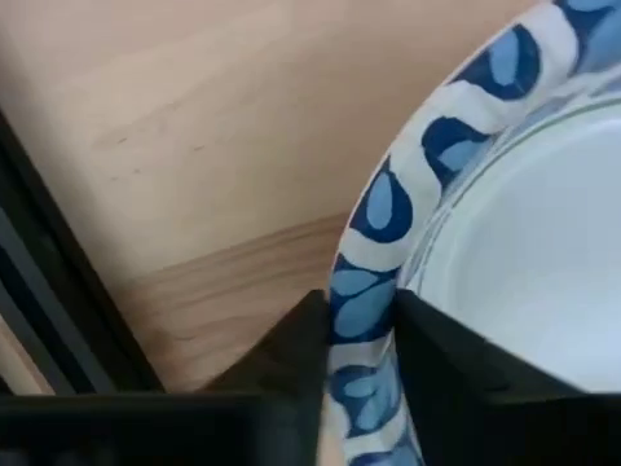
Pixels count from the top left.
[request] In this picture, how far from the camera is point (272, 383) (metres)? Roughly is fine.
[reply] 0.06 metres.
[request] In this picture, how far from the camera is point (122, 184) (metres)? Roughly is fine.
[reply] 0.13 metres.
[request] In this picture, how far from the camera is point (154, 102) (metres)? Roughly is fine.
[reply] 0.12 metres.
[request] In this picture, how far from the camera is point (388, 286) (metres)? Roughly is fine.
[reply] 0.09 metres.
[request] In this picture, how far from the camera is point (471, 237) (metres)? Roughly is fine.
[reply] 0.12 metres.
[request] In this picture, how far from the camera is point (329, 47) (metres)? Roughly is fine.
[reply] 0.12 metres.
